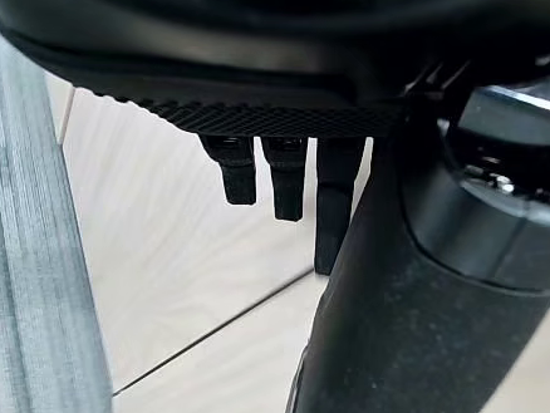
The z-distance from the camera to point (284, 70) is 55 mm.
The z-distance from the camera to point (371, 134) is 80 mm.
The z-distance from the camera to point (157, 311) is 429 mm.
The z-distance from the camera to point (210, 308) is 333 mm.
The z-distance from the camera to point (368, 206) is 65 mm.
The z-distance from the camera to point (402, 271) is 59 mm.
